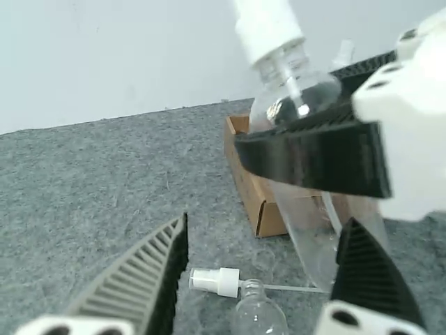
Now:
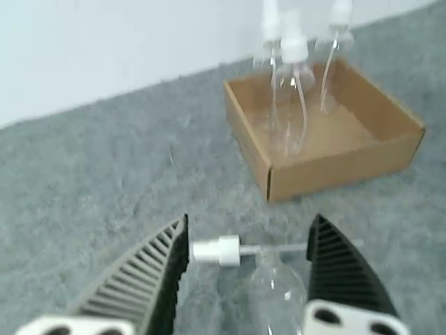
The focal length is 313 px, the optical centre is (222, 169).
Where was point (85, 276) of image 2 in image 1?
[68, 290]
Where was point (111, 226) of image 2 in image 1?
[100, 243]
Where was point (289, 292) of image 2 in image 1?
[271, 329]
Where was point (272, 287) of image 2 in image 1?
[255, 321]
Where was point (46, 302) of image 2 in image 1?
[25, 313]
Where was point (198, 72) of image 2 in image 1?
[201, 106]
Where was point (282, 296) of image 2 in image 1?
[264, 332]
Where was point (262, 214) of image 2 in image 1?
[250, 247]
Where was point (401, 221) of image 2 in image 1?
hidden
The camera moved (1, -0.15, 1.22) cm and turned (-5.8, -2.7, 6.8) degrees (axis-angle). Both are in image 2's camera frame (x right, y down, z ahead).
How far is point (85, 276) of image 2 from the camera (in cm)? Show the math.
In image 1: (68, 290)
Lens distortion: small
With the camera's turn undone = (68, 290) rotated by (5.8, 2.7, -6.8) degrees = (103, 268)
Shift in x = 103 - 85 = 18 px
Pixels from centre = 103 - 222 = -119 px
Depth = (focal length · move right - pixels from centre · move ahead) / shift = (313 · 1 - (-119) · 1.22) / 18 = (313 - (-145.18)) / 18 = 458.18 / 18 = 25.5 cm
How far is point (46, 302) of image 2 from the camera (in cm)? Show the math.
In image 1: (25, 313)
Lens distortion: small
With the camera's turn undone = (25, 313) rotated by (5.8, 2.7, -6.8) degrees = (68, 293)
Shift in x = 68 - 46 = 22 px
Pixels from centre = 68 - 222 = -154 px
Depth = (focal length · move right - pixels from centre · move ahead) / shift = (313 · 1 - (-154) · 1.22) / 22 = (313 - (-187.88)) / 22 = 500.88 / 22 = 22.8 cm
